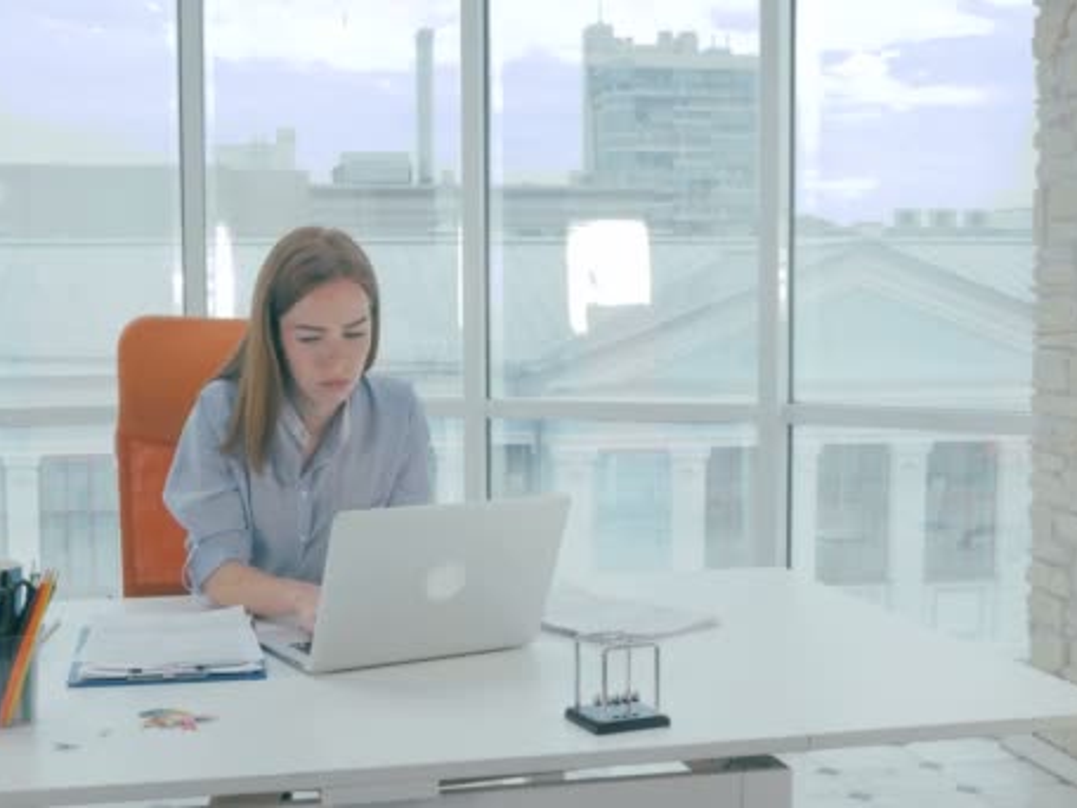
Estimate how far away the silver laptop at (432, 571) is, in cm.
170.1
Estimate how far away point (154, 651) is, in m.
1.763
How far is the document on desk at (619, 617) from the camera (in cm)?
197.1
